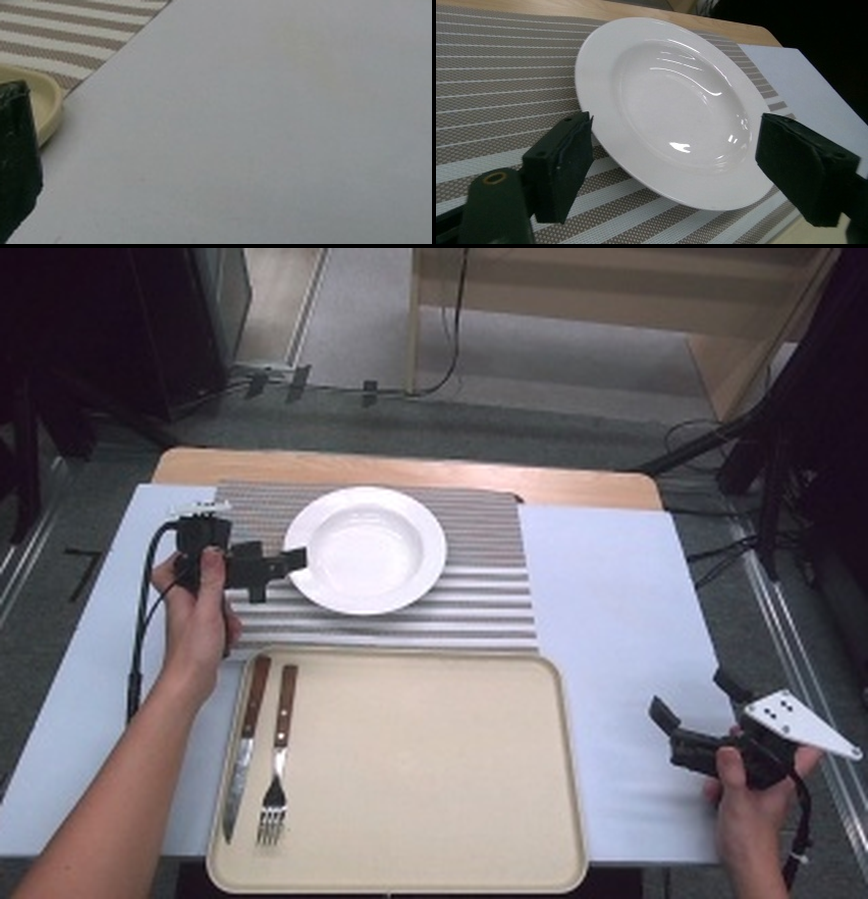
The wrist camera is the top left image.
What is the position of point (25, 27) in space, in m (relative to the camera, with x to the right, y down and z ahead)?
(-0.132, -0.066, 0.306)

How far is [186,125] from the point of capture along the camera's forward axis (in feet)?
0.712

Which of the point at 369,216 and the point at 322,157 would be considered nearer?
the point at 369,216

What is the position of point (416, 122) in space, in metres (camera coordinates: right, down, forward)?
(0.094, 0.000, 0.206)

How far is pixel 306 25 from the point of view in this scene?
0.933ft

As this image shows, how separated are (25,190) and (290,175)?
12.3 cm

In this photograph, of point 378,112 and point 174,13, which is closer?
point 378,112

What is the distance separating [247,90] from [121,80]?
0.072 m

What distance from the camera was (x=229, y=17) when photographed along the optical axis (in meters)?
0.300

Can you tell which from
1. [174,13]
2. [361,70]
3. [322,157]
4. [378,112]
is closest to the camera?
[322,157]

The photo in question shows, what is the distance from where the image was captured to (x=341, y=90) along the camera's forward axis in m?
0.229

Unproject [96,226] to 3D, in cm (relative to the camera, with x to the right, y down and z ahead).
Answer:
(-4.6, 4.1, 17.5)

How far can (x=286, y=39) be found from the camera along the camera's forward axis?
273mm

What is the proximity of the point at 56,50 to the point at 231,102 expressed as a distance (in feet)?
0.412

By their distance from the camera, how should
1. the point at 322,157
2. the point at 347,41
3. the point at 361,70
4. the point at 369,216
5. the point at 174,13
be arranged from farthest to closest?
1. the point at 174,13
2. the point at 347,41
3. the point at 361,70
4. the point at 322,157
5. the point at 369,216

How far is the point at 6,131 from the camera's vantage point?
79mm

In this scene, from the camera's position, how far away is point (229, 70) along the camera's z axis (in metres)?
0.251

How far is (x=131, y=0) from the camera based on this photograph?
32.9cm

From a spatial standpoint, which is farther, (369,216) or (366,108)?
(366,108)

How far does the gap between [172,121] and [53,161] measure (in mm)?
58

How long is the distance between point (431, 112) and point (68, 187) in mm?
171

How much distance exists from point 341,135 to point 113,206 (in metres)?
0.106

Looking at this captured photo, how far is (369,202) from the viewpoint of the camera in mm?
173
